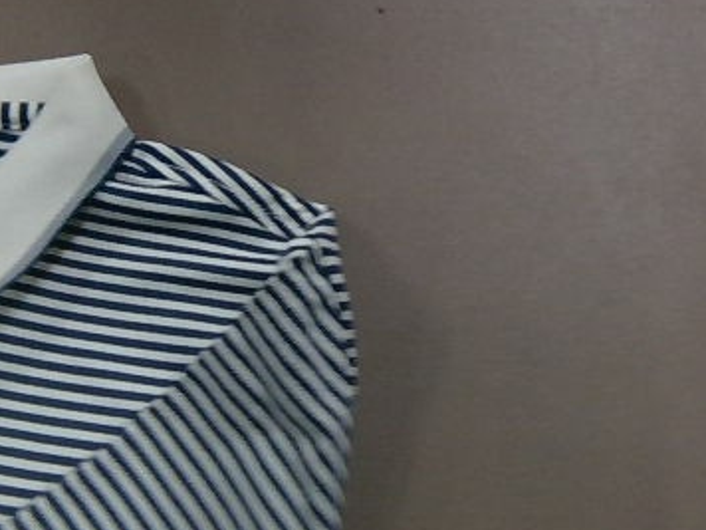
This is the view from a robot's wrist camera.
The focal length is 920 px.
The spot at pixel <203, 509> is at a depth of 31.3 centimetres.
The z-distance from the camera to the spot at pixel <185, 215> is 34.0 centimetres.
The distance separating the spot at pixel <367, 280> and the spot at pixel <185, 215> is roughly 7.1 centimetres.
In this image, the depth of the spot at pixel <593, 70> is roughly 34.8 centimetres.
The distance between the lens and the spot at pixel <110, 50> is 37.2 centimetres.
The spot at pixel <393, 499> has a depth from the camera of 30.8 centimetres.
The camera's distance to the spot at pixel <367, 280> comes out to 33.2 centimetres.
